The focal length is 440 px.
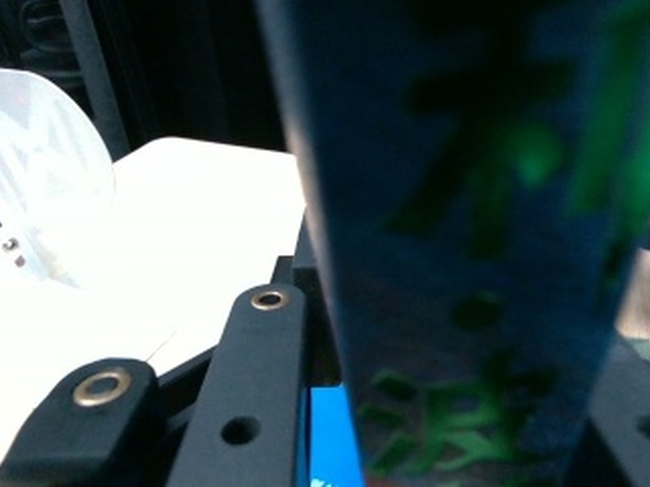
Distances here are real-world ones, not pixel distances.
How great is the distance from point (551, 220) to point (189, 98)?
1436mm

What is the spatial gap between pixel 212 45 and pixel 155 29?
161 mm

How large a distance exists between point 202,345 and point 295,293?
24.4cm

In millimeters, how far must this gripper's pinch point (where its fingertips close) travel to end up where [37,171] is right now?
261

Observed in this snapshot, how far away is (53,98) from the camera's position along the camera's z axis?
232 millimetres

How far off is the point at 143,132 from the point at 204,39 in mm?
332

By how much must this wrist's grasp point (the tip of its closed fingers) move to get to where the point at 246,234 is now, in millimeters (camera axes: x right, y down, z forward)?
(-88, -10, 298)

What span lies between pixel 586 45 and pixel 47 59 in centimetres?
192.0

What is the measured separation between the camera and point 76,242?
0.312 m

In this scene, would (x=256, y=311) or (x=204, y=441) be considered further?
(x=256, y=311)

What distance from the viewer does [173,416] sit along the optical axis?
7.1 cm

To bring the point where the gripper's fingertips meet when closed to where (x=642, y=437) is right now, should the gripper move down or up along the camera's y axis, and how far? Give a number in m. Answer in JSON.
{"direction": "down", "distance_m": 0.021}

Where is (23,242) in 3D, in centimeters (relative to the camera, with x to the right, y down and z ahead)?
(-22.5, -0.1, 34.7)

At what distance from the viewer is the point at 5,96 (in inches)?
9.87

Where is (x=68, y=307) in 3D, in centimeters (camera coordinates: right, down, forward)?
(-19.1, 4.8, 34.2)

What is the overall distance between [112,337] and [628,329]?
0.353m

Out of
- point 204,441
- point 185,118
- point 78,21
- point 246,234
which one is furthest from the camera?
point 185,118

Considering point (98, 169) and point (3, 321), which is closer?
point (98, 169)

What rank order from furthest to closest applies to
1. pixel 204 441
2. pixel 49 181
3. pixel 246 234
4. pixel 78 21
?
1. pixel 78 21
2. pixel 246 234
3. pixel 49 181
4. pixel 204 441

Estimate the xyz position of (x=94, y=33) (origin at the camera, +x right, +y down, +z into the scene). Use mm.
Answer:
(-588, -539, 1169)

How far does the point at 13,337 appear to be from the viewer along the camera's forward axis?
32.2cm

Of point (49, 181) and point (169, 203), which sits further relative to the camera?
point (169, 203)

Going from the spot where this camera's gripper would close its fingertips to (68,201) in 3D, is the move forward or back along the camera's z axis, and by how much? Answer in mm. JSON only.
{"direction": "forward", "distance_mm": 174}

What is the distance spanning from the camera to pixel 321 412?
22.2 centimetres

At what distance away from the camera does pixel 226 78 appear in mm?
1275

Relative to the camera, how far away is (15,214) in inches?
13.01

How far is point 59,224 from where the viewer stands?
1.010 feet
